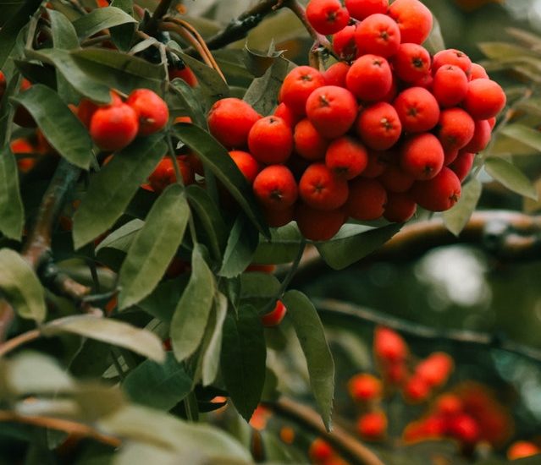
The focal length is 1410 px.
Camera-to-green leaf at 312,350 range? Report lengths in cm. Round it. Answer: 32 cm.
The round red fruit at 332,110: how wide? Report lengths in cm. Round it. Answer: 1 cm.
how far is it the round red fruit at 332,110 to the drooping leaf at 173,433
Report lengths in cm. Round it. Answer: 9 cm.
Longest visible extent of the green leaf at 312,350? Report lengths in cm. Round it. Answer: 3 cm.
